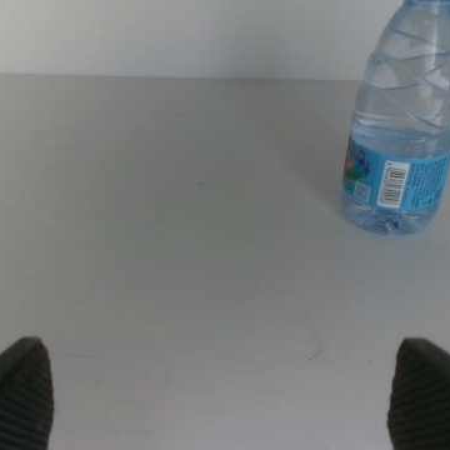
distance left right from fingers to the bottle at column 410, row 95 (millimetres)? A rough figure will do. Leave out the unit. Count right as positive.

117

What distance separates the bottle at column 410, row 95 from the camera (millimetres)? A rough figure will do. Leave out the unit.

328

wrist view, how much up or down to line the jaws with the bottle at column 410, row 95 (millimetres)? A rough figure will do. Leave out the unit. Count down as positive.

-27

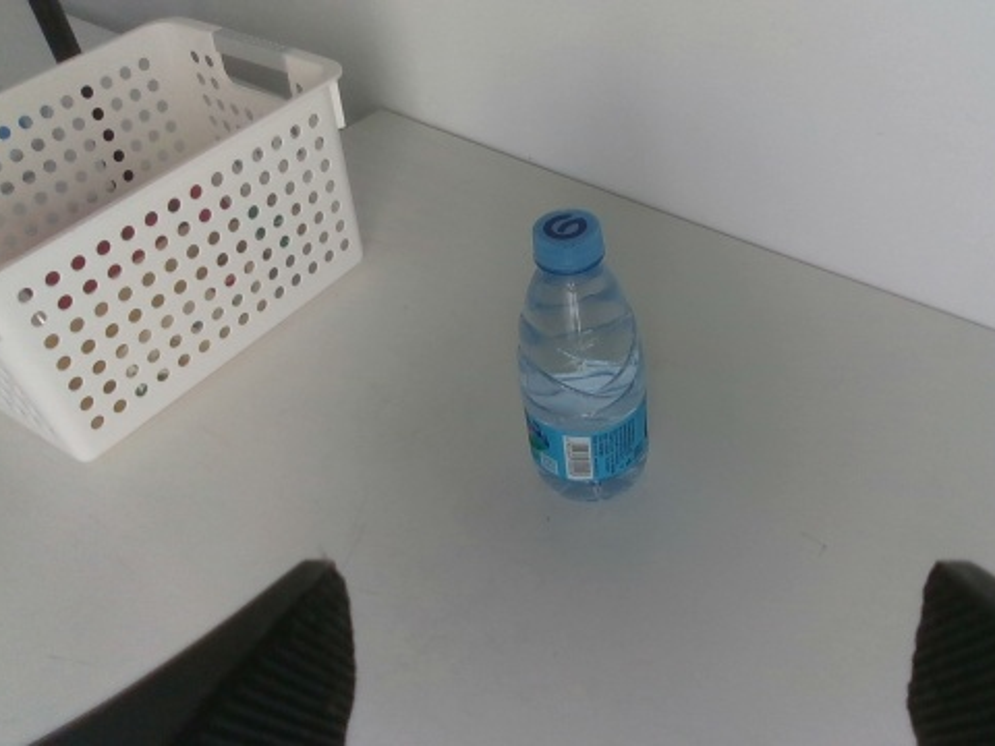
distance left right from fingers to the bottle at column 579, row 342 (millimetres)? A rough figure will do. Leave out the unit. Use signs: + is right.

-11

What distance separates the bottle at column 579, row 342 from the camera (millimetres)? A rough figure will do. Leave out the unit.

439

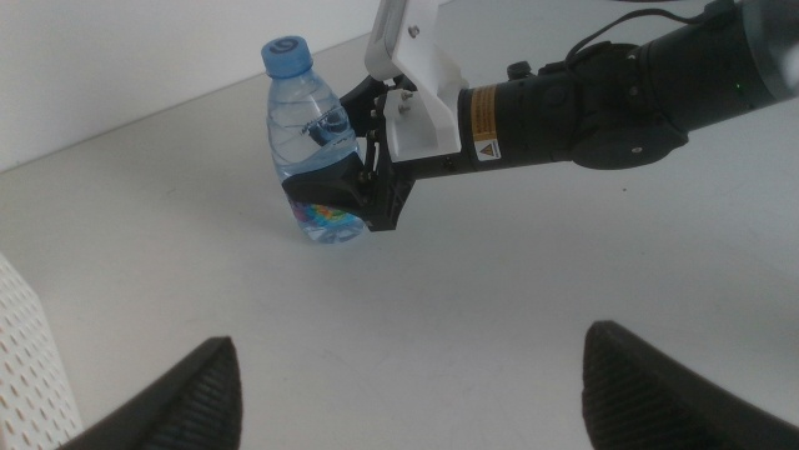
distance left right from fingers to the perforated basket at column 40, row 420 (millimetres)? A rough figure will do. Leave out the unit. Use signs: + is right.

-221

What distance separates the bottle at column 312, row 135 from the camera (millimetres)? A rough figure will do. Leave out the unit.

395

